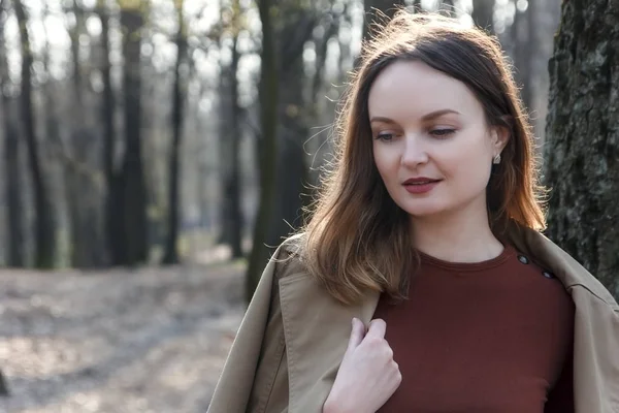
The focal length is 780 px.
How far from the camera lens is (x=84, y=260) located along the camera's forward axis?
29.6 metres

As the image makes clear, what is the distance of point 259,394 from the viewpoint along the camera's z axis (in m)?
2.12

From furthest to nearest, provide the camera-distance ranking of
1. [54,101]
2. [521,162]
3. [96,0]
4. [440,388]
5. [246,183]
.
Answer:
[246,183], [54,101], [96,0], [521,162], [440,388]

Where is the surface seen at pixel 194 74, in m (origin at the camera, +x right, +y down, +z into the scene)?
(-3.41, -3.90, 22.97)

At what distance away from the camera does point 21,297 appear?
50.1 ft

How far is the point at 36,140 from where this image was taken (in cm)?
2208

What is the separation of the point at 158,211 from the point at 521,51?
17.9 m

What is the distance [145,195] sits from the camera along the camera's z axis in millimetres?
25062

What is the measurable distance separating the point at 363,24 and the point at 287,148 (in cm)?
1226

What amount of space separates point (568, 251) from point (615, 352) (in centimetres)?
78

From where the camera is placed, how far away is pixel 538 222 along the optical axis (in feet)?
7.97

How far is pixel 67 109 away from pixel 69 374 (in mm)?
20097

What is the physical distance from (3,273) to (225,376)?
59.0ft

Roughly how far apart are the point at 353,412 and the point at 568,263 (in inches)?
31.8

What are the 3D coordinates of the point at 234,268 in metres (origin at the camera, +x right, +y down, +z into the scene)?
(-1.81, 1.51, 18.80)

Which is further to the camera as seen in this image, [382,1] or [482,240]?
[382,1]

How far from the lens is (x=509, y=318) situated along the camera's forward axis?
2105 mm

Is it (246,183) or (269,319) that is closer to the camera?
(269,319)

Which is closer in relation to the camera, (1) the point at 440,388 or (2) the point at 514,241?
(1) the point at 440,388

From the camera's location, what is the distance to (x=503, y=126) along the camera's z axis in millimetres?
2213

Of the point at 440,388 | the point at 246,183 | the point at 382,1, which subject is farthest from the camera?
the point at 246,183

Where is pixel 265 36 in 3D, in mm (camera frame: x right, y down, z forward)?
(-450, -1743, 7965)

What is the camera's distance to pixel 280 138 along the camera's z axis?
16484mm
